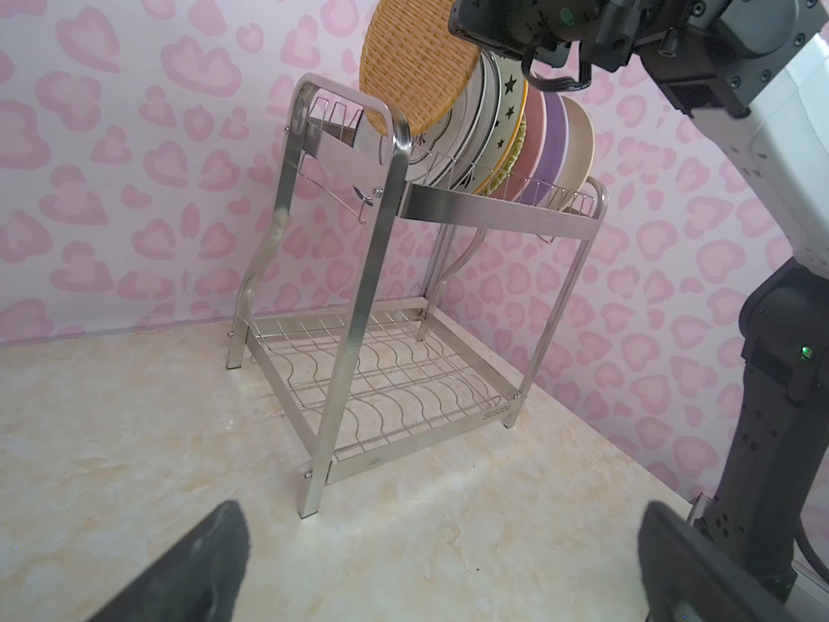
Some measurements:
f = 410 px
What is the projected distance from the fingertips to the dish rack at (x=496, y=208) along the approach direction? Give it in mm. Roughly 357 mm
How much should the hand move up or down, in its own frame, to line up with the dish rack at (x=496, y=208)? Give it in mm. Down 34 mm
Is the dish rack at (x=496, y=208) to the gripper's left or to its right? Right
